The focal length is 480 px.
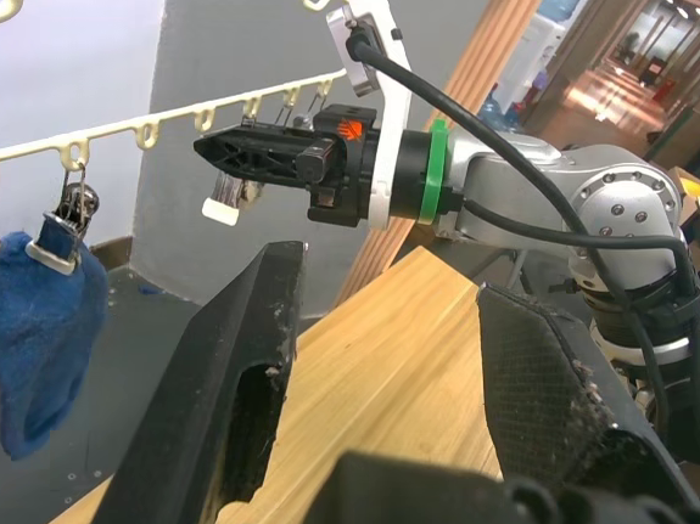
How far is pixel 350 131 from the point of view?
0.248 metres

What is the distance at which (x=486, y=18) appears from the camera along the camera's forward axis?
472mm

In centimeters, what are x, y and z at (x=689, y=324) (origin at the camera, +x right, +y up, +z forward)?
(18.1, -3.3, 25.1)

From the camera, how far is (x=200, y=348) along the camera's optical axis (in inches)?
2.63

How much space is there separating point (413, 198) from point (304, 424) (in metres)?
0.295

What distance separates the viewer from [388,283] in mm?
662

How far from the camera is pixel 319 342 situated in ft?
1.817

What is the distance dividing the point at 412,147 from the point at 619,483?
0.202 m

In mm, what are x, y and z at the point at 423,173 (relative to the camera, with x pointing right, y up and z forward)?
(37, 45, 242)

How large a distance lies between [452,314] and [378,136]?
1.361ft

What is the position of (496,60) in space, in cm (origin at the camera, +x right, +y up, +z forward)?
(15.0, 20.7, 48.5)

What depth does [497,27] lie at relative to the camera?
464mm

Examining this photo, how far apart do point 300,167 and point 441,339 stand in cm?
41.3

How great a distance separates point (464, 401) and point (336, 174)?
1.190ft

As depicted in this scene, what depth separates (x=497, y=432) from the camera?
0.279 ft

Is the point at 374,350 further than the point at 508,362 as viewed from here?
Yes

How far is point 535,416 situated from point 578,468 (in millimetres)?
11

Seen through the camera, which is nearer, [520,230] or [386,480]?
[386,480]

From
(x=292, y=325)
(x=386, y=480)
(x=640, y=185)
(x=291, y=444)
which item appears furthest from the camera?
(x=291, y=444)

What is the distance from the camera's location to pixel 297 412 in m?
0.471

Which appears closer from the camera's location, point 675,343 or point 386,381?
point 675,343

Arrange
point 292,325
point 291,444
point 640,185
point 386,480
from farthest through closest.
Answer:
point 291,444 → point 640,185 → point 292,325 → point 386,480

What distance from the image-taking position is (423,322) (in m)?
0.607
